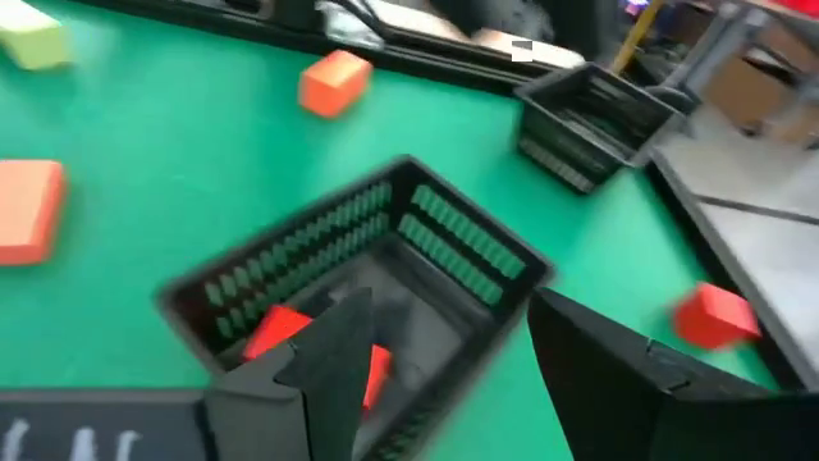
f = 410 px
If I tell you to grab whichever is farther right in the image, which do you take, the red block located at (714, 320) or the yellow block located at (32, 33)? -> The red block
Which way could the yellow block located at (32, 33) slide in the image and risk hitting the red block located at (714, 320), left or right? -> Right
